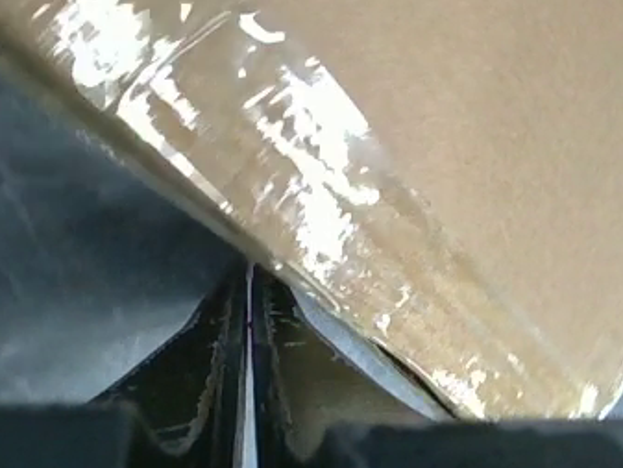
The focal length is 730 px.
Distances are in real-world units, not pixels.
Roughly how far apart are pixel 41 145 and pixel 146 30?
0.034 m

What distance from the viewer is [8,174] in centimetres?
11.8

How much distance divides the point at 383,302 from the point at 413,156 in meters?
0.026

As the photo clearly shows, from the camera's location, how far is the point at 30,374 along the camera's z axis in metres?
0.134

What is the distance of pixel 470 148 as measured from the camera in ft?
0.426

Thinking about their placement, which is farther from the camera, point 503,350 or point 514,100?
point 503,350

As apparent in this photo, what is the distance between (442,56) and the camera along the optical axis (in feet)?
0.392

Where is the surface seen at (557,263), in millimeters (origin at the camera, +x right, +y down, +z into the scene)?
(51, 6, 155)

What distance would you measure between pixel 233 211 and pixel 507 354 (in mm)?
76

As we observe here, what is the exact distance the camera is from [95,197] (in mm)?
128

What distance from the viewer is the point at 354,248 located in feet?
0.402

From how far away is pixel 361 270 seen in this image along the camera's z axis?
12.5 centimetres

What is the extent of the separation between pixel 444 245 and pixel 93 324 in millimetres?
68

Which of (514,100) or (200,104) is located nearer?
(200,104)

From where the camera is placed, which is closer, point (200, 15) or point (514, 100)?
point (200, 15)

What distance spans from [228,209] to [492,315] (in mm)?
66

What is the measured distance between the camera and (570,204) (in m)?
0.151

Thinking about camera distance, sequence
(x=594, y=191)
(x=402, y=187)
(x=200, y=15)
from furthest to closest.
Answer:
(x=594, y=191) → (x=402, y=187) → (x=200, y=15)

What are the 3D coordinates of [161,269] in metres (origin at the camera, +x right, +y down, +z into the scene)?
(-0.030, 0.007, 0.142)

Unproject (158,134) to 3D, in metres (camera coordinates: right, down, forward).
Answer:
(-0.022, -0.014, 0.100)

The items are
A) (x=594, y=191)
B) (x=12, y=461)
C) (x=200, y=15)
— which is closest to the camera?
(x=12, y=461)

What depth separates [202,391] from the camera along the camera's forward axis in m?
0.086
